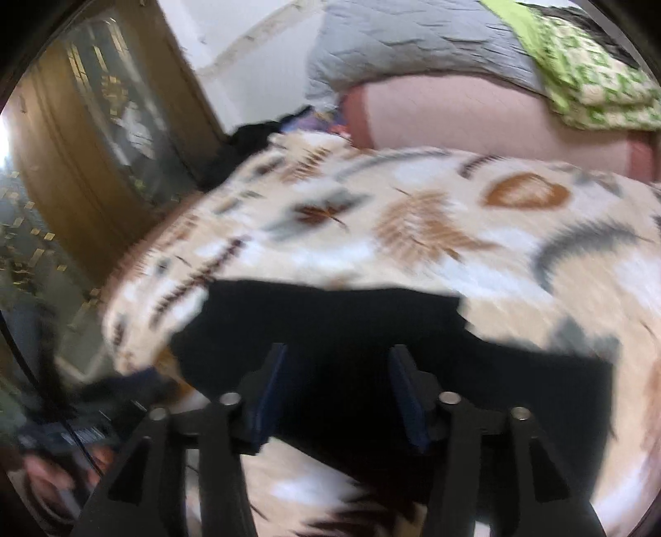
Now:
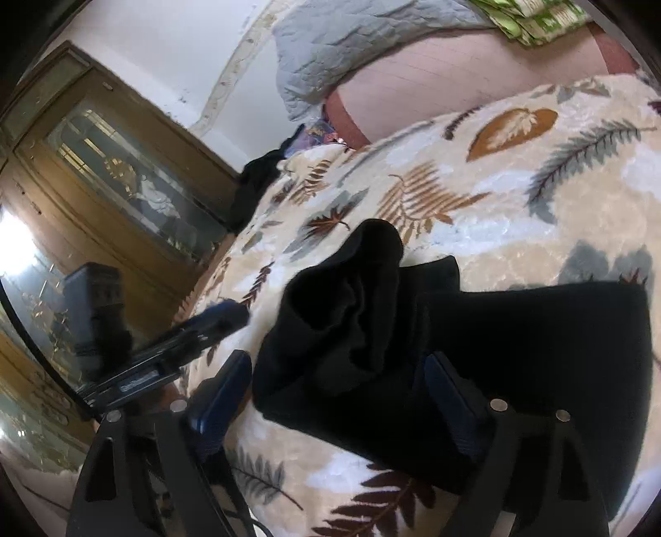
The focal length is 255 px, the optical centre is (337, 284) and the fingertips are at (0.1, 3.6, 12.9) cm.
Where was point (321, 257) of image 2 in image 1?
[310, 249]
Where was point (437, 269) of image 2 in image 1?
[445, 303]
